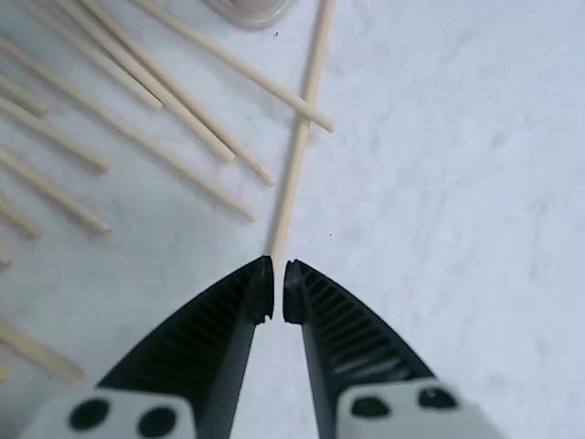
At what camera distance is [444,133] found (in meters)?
0.208

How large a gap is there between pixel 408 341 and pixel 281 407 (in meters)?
0.063

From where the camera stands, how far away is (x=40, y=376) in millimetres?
159

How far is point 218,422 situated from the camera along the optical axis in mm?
85

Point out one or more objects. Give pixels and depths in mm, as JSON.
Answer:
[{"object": "single chopstick", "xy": [297, 147], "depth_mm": 192}]

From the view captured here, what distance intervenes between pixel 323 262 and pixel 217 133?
2.97 inches

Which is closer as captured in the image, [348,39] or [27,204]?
[27,204]

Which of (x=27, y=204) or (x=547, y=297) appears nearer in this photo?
(x=27, y=204)

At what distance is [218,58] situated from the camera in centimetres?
19.4

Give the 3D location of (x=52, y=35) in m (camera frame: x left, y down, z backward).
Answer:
(0.110, -0.082, -0.183)

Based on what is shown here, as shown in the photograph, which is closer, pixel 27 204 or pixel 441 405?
pixel 441 405

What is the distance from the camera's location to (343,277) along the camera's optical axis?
0.611ft

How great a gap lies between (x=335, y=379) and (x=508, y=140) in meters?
0.179

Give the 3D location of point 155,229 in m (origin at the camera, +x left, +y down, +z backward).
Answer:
(0.061, 0.004, -0.176)

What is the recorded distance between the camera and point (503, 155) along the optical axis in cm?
21.1

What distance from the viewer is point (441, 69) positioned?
0.703ft

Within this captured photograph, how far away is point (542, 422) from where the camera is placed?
0.623 ft

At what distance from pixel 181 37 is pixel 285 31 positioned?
5.0cm
